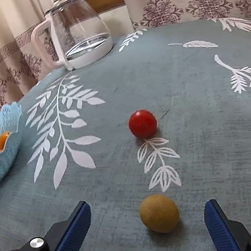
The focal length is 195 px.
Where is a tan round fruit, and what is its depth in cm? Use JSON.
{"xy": [159, 213], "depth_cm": 12.4}
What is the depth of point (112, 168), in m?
0.189
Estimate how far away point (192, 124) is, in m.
0.197
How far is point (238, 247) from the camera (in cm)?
6.9
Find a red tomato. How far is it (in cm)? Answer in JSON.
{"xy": [143, 123], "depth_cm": 19.3}
